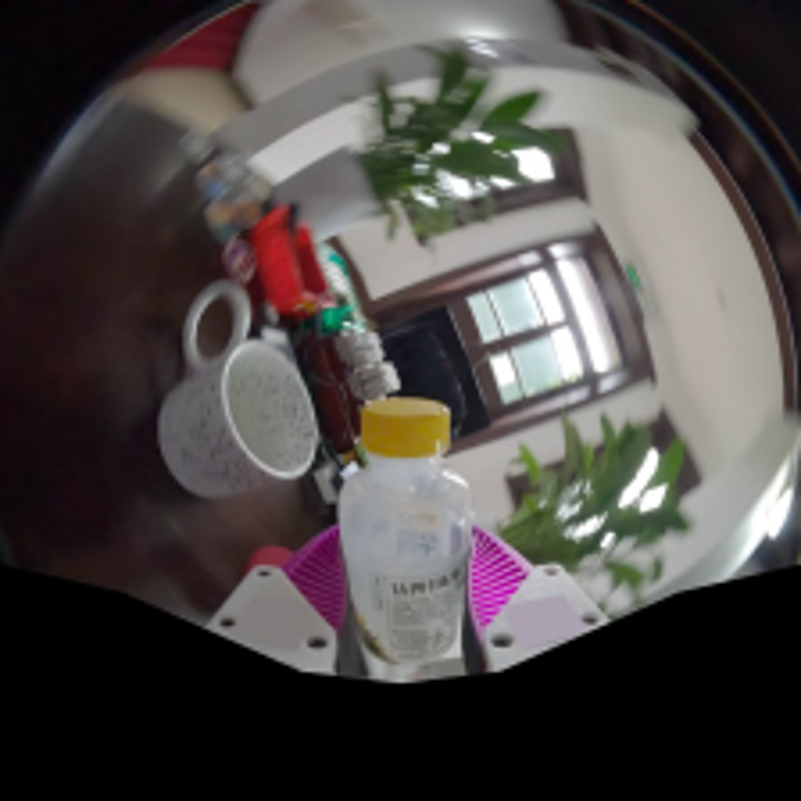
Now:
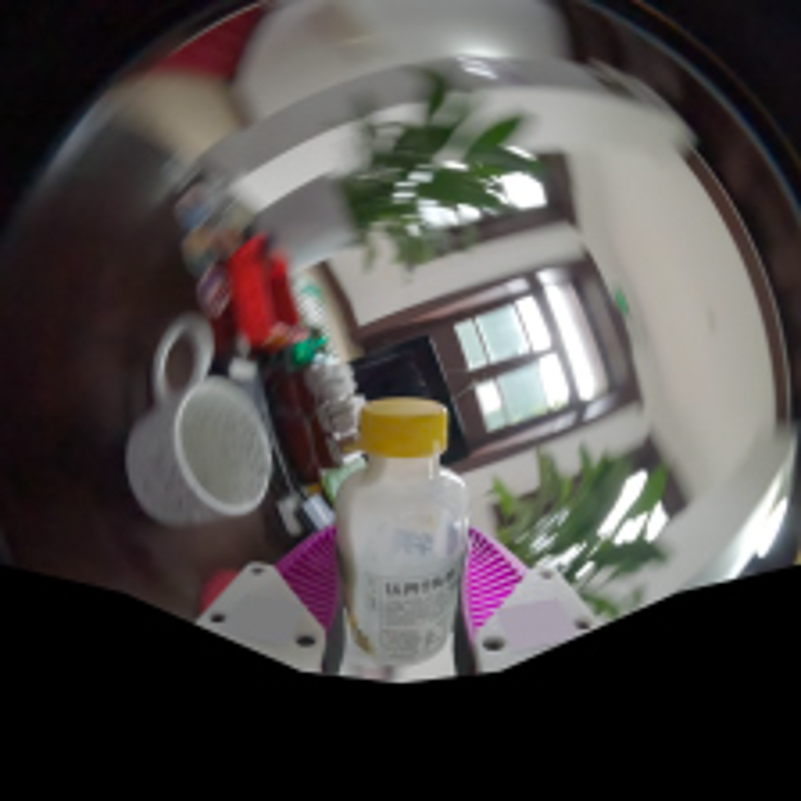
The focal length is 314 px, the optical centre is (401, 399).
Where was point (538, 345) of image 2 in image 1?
[551, 318]
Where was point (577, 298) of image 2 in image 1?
[588, 271]
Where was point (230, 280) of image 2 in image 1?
[254, 251]
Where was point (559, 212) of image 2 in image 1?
[569, 187]
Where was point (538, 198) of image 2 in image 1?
[547, 172]
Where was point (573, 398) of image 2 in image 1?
[588, 371]
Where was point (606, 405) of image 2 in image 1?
[619, 380]
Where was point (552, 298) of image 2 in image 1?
[563, 271]
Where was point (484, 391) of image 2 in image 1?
[498, 364]
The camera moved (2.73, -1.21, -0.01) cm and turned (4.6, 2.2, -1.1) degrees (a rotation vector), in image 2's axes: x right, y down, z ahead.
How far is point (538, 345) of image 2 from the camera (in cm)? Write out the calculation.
Same point in image 1: (551, 318)
Lens distortion: too large to triangulate
Depth by eye ≈ 337.4 cm
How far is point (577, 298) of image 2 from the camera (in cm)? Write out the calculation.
Same point in image 1: (588, 271)
Lens distortion: too large to triangulate
Depth by eye ≈ 324.4 cm
